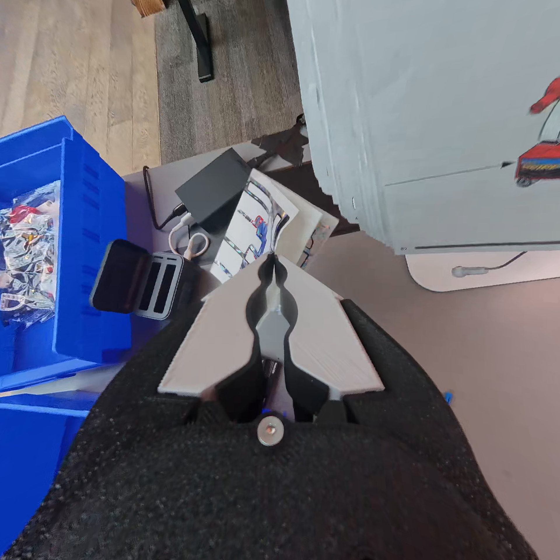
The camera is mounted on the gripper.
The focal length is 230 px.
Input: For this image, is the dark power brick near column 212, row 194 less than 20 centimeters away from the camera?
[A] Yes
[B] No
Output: [B] No
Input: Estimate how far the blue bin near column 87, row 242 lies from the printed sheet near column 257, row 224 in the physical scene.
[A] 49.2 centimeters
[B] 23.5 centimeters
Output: [B] 23.5 centimeters
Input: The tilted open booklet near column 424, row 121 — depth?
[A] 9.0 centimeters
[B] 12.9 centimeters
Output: [A] 9.0 centimeters
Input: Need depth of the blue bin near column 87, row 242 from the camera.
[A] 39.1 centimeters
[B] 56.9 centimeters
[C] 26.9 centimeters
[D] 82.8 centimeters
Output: [C] 26.9 centimeters
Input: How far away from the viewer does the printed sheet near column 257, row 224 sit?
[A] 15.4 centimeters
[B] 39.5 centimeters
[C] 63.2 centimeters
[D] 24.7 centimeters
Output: [A] 15.4 centimeters
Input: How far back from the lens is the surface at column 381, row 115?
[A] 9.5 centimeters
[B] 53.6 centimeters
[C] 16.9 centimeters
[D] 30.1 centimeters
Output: [A] 9.5 centimeters
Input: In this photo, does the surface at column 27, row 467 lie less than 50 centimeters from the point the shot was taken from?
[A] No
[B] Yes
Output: [B] Yes
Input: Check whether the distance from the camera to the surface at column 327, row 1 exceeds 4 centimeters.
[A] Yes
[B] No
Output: [A] Yes
